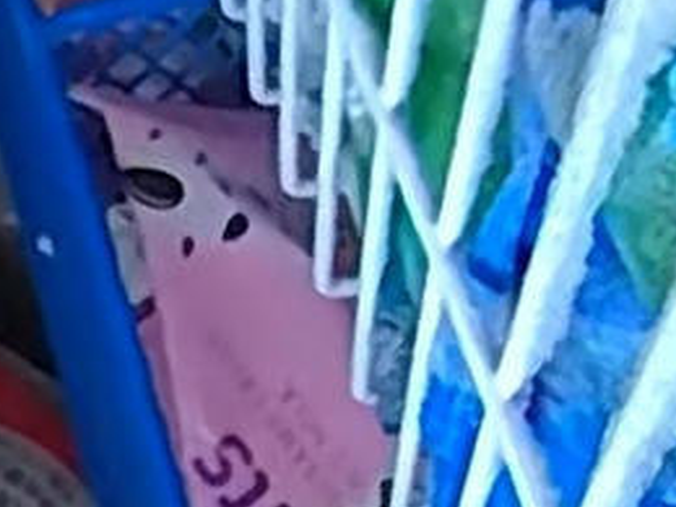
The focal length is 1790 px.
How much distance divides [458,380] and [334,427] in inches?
5.60

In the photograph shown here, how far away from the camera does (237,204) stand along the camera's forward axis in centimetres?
35.8

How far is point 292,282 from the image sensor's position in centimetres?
35.8

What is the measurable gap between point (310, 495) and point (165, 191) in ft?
0.22

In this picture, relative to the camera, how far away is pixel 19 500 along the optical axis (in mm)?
524

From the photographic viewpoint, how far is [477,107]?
18.1 centimetres

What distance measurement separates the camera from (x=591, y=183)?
0.16 meters

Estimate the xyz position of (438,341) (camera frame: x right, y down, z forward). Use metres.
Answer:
(0.011, 0.010, 0.211)

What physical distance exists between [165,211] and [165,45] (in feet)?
0.14

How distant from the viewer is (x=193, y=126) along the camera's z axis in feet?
1.20

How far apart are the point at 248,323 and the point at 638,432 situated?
204 mm

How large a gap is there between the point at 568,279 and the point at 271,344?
0.19m

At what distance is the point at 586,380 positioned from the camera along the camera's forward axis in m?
0.19

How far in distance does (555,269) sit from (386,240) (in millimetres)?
71

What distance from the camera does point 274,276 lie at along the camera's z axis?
35.8cm

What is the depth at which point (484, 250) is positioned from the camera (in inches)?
7.76

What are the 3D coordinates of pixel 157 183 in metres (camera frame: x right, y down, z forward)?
(-0.036, -0.014, 0.353)

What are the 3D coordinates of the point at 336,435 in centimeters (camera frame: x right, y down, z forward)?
(0.0, 3.6, 35.1)
